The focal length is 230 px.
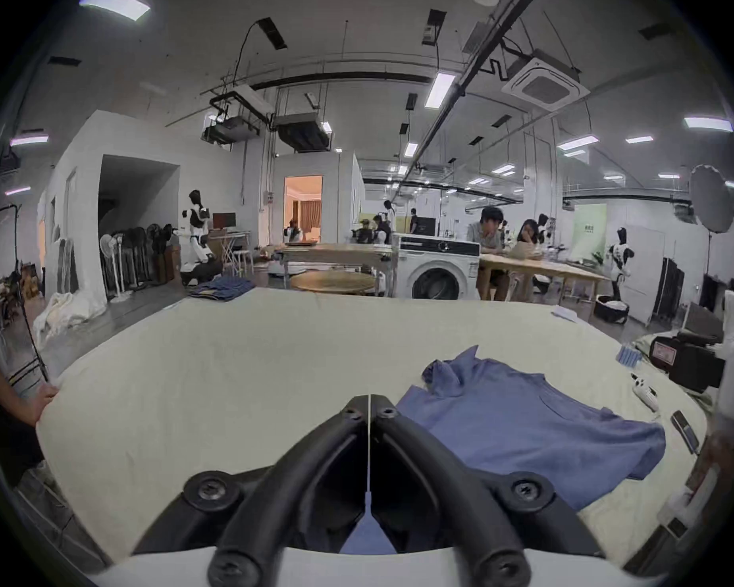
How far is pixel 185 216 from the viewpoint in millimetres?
2583

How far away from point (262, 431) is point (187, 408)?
161 mm

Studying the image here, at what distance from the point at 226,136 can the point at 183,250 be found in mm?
3106

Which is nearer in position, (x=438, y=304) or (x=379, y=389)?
(x=379, y=389)

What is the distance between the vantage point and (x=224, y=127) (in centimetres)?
361.9

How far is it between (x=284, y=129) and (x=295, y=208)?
2.63 metres

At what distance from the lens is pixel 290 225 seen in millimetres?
3500

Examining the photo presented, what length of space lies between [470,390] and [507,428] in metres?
0.11

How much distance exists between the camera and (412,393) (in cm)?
39.7

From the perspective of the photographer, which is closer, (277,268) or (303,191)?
(277,268)

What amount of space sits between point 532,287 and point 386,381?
8.156 feet

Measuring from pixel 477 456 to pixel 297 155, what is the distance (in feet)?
23.40

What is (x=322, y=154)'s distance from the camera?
5578 mm

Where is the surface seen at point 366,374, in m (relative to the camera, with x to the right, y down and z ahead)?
(-0.001, 0.177, 0.470)

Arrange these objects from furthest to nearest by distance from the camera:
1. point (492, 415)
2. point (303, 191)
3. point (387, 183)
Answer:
1. point (387, 183)
2. point (303, 191)
3. point (492, 415)

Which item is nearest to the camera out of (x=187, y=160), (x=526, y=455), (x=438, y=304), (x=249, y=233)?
(x=526, y=455)

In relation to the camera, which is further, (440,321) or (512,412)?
(440,321)

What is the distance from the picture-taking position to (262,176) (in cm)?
514.4

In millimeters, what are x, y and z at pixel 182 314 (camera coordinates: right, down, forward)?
(-688, 74, 659)

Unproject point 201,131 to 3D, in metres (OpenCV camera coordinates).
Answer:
(-4.005, -3.976, 3.580)

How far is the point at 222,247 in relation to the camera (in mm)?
3878

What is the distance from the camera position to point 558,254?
3378 millimetres

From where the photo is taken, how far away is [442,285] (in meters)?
1.56
